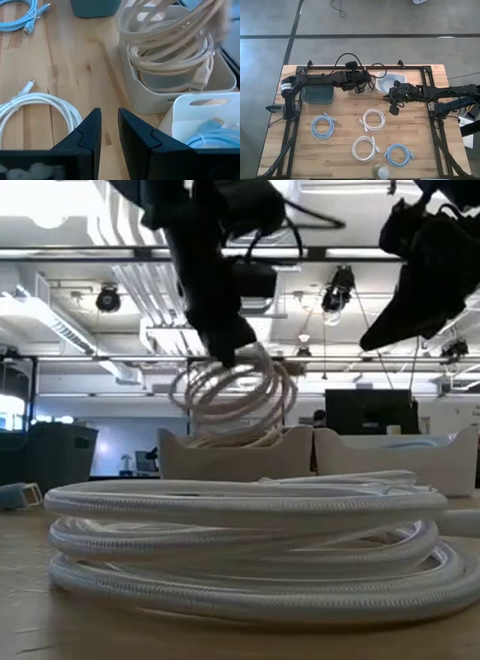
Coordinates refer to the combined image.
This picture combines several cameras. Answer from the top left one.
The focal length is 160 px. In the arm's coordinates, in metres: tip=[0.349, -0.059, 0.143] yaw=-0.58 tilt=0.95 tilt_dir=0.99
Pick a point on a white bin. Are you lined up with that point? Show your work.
White bin: pixel (178, 87)
Going straight down, the gripper lands at: (104, 161)
Offset right in the image ≈ 0.105 m
Offset up in the image ≈ 0.087 m
Image right, in the arm's axes = (cos(yaw), sin(yaw)) = (cos(-0.58), sin(-0.58)) = (0.836, -0.548)
Image up, in the arm's axes = (-sin(yaw), cos(yaw)) = (0.548, 0.836)
Move = offset right · image right + offset up · image up = 0.105 · (0.836, -0.548) + 0.087 · (0.548, 0.836) = (0.135, 0.015) m
New position = tip + move = (0.349, -0.059) + (0.135, 0.015) = (0.484, -0.044) m
Length of the move = √(0.135² + 0.015²) = 0.136 m
Lined up (within 0.02 m)? 0.136 ≥ 0.02, so no
